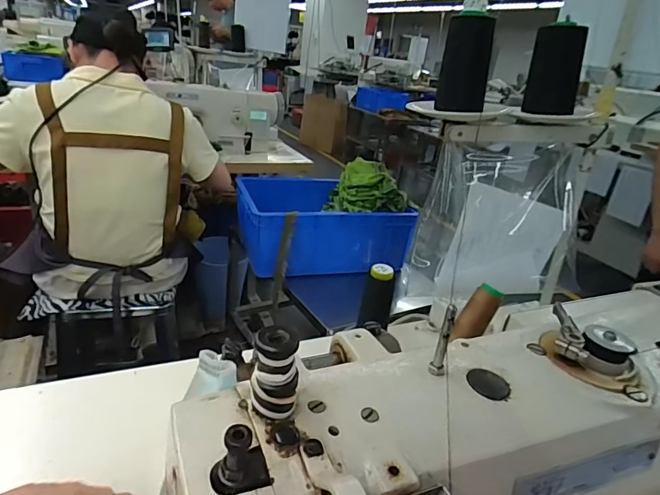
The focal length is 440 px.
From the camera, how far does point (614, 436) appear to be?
0.226 meters

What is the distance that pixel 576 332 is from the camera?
252mm

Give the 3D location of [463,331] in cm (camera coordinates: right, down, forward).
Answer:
(16.8, 10.6, 55.9)

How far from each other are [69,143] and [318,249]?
2.444ft

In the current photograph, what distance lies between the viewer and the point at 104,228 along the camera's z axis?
3.518ft

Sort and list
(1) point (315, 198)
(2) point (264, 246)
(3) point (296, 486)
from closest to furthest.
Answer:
(3) point (296, 486), (2) point (264, 246), (1) point (315, 198)

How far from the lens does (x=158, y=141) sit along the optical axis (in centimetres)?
105.2

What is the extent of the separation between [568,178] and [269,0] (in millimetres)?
1839

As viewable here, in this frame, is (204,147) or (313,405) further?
(204,147)

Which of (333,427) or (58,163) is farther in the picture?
(58,163)

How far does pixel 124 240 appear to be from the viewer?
1104 millimetres

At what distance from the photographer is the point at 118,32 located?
1.058 m

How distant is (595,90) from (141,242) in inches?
39.57

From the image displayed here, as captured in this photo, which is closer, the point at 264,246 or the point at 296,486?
the point at 296,486

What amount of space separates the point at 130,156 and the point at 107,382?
684mm

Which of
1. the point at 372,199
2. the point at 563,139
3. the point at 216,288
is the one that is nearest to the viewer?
the point at 563,139

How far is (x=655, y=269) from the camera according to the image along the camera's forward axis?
90.03 inches

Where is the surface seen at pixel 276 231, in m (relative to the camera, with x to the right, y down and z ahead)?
(-0.161, -0.047, 1.337)

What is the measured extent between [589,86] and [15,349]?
1247 millimetres

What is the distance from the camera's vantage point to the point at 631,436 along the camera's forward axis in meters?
0.231

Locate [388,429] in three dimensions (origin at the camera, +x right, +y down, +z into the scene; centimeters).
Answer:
(2.5, 7.7, 18.8)

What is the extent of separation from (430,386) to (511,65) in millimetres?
549

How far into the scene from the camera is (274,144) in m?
1.957
